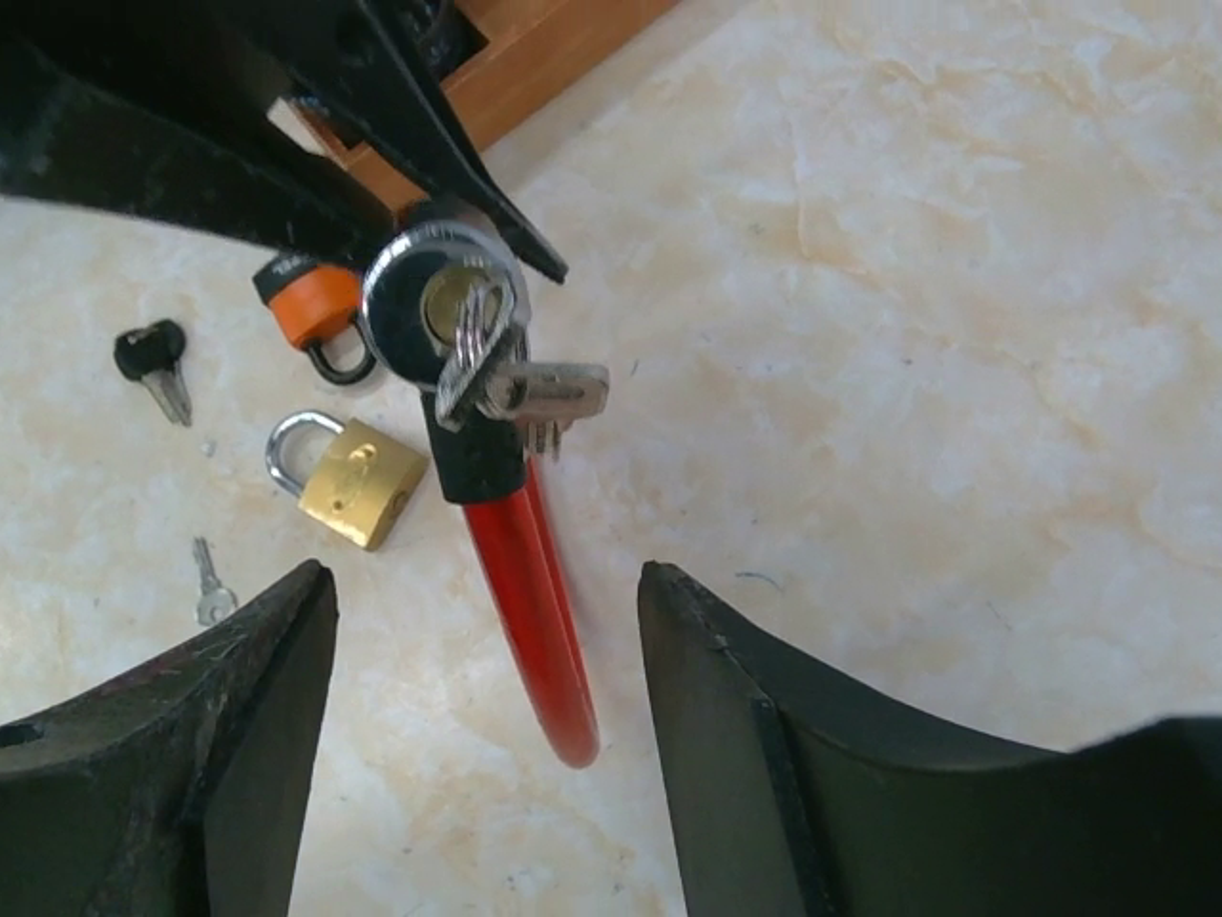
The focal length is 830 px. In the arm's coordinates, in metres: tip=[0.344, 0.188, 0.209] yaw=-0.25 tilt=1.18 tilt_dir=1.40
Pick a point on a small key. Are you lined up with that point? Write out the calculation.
Small key: pixel (147, 344)
Spot straight below the gripper: (508, 589)
Gap right in the picture ≈ -0.214 m
Gap up in the picture ≈ 0.151 m
Picture right, in the arm's axes = (cos(yaw), sin(yaw)) = (cos(-0.25), sin(-0.25)) = (0.969, -0.247)
Picture up, in the arm's axes = (-sin(yaw), cos(yaw)) = (0.247, 0.969)
Move = gap right · picture right + gap up · picture up = -0.214 · (0.969, -0.247) + 0.151 · (0.247, 0.969) = (-0.170, 0.199) m
Target = tip + move = (0.344, 0.188) + (-0.170, 0.199) = (0.174, 0.387) m
Distance to move = √((-0.170)² + 0.199²) = 0.262 m
Lined up (within 0.02 m)? 0.262 ≥ 0.02, so no
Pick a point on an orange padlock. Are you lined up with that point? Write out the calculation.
Orange padlock: pixel (310, 291)
Spot straight below the gripper: (508, 589)
Gap right in the picture ≈ -0.127 m
Gap up in the picture ≈ 0.167 m
Picture right, in the arm's axes = (cos(yaw), sin(yaw)) = (cos(-0.25), sin(-0.25)) = (0.969, -0.247)
Picture up, in the arm's axes = (-sin(yaw), cos(yaw)) = (0.247, 0.969)
Move = gap right · picture right + gap up · picture up = -0.127 · (0.969, -0.247) + 0.167 · (0.247, 0.969) = (-0.082, 0.193) m
Target = tip + move = (0.344, 0.188) + (-0.082, 0.193) = (0.262, 0.381) m
Distance to move = √((-0.082)² + 0.193²) = 0.210 m
Lined up (within 0.02 m)? 0.210 ≥ 0.02, so no
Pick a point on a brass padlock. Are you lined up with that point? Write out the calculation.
Brass padlock: pixel (365, 476)
Spot straight below the gripper: (508, 589)
Gap right in the picture ≈ -0.096 m
Gap up in the picture ≈ 0.077 m
Picture right, in the arm's axes = (cos(yaw), sin(yaw)) = (cos(-0.25), sin(-0.25)) = (0.969, -0.247)
Picture up, in the arm's axes = (-sin(yaw), cos(yaw)) = (0.247, 0.969)
Move = gap right · picture right + gap up · picture up = -0.096 · (0.969, -0.247) + 0.077 · (0.247, 0.969) = (-0.074, 0.098) m
Target = tip + move = (0.344, 0.188) + (-0.074, 0.098) = (0.270, 0.286) m
Distance to move = √((-0.074)² + 0.098²) = 0.123 m
Lined up (within 0.02 m)? 0.123 ≥ 0.02, so no
